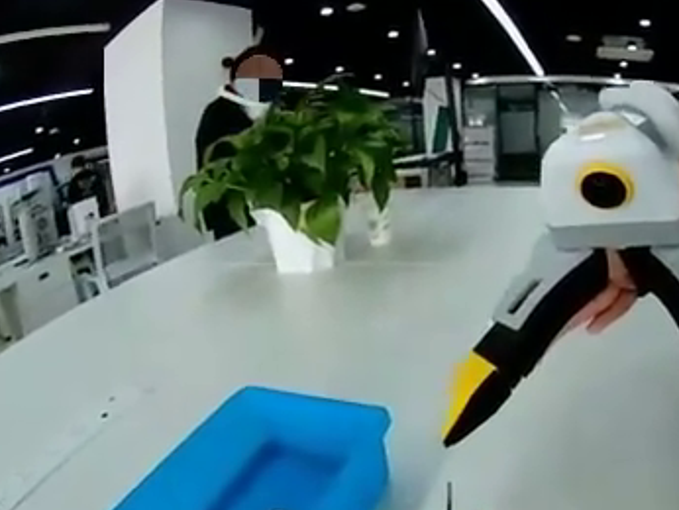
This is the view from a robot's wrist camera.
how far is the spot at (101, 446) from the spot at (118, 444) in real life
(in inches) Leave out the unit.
0.9
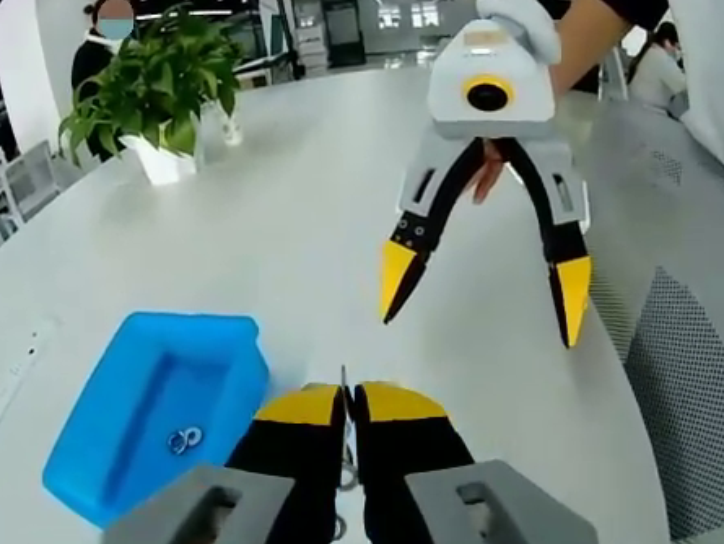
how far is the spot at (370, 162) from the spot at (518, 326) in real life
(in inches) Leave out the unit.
15.0
